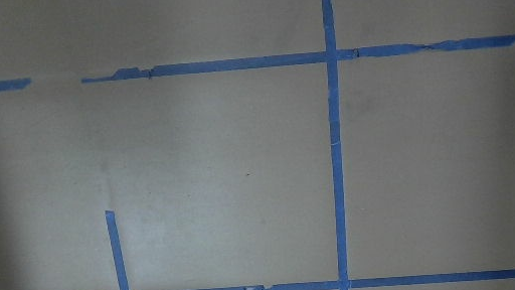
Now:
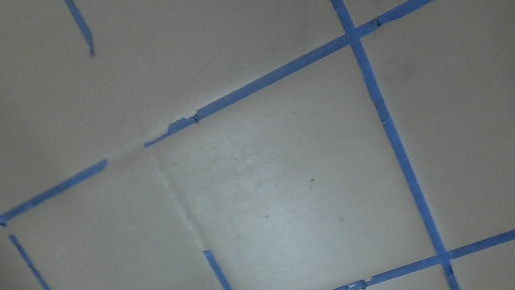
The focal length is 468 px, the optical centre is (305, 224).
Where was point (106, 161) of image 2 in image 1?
[29, 81]
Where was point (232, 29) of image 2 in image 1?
[221, 3]
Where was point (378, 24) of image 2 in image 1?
[357, 55]
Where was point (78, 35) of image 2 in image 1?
out of view
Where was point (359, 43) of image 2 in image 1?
[335, 65]
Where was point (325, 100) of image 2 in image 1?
[286, 104]
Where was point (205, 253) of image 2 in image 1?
[107, 213]
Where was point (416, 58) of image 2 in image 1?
[379, 98]
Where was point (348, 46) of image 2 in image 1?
[324, 64]
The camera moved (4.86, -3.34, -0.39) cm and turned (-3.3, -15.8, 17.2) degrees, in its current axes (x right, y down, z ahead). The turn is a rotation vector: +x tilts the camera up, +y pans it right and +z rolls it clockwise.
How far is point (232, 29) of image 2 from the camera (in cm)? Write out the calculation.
In image 1: (221, 3)
Lens distortion: small
Corrected for the turn = (221, 3) rotated by (3.3, 15.8, -17.2) degrees = (283, -7)
Parallax in x = 283 - 232 = 51 px
Pixels from centre = 283 - 305 = -22 px
Depth = (focal length * move right - pixels from centre * move ahead) / parallax = (468 * 4.86 - (-22) * (-0.39)) / 51 = (2274.48 - 8.58) / 51 = 2265.9 / 51 = 44.4 cm
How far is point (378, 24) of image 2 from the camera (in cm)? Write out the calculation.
In image 1: (357, 55)
Lens distortion: small
Corrected for the turn = (357, 55) rotated by (3.3, 15.8, -17.2) degrees = (433, -15)
Parallax in x = 433 - 378 = 55 px
Pixels from centre = 433 - 305 = 128 px
Depth = (focal length * move right - pixels from centre * move ahead) / parallax = (468 * 4.86 - 128 * (-0.39)) / 55 = (2274.48 - (-49.92)) / 55 = 2324.4 / 55 = 42.3 cm
